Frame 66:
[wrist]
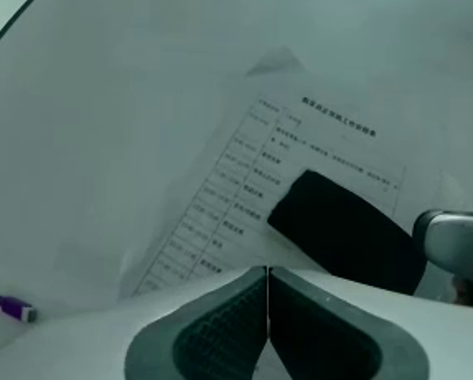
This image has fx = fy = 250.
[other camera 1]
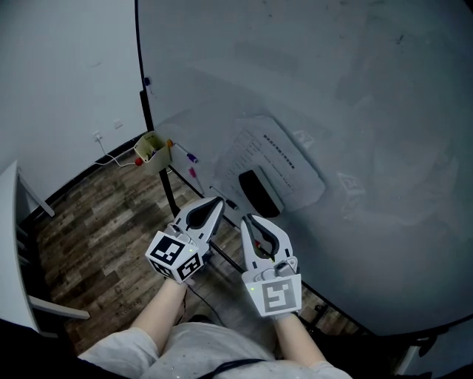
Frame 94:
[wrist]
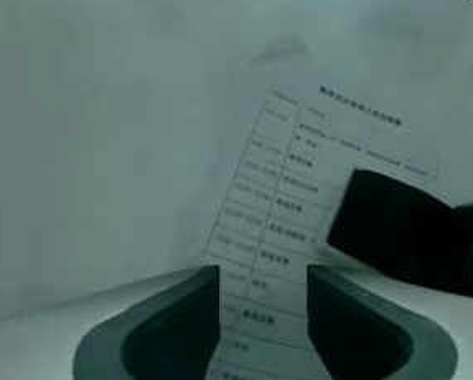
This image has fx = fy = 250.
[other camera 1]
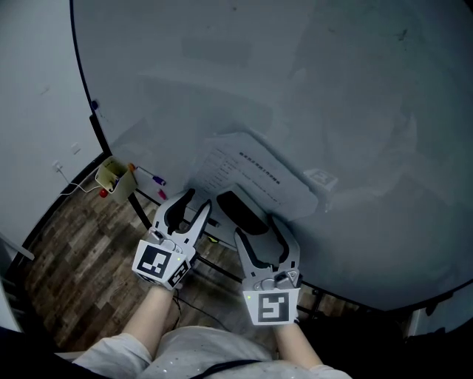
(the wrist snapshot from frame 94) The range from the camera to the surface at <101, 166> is 158 millimeters.
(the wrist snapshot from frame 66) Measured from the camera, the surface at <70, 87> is 242 millimeters away.
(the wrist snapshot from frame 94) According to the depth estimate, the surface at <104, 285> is 137 millimeters from the camera.
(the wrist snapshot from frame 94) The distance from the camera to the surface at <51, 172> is 155 millimeters.
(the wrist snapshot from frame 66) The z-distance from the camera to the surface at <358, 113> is 209 millimeters.
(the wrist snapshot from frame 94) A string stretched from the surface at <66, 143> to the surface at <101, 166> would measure 36 millimeters.
